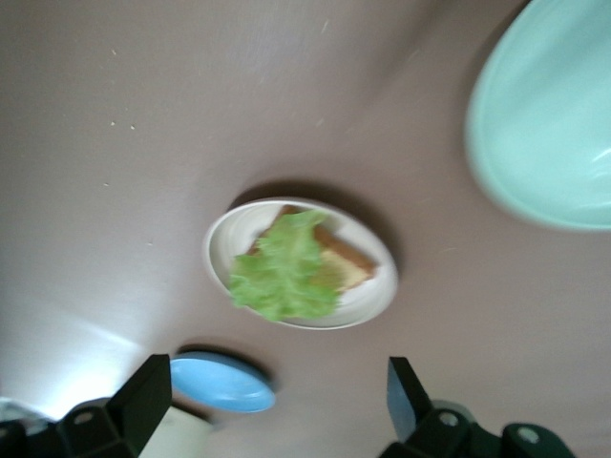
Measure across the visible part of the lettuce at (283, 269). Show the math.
Real size ≈ 9.5 cm
Edge pixels: (230, 279), (322, 262)
Size in the image = √((322 − 230)² + (279 − 262)²) = 94 px
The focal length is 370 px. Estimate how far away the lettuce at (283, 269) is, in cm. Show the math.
Depth = focal length × real size ÷ size in the image = 370 × 9.5 ÷ 94 = 37.4 cm
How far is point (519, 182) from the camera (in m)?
0.267
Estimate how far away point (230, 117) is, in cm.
30.1
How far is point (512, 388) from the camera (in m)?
0.498
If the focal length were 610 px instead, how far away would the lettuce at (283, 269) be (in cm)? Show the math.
Depth = focal length × real size ÷ size in the image = 610 × 9.5 ÷ 94 = 61.6 cm
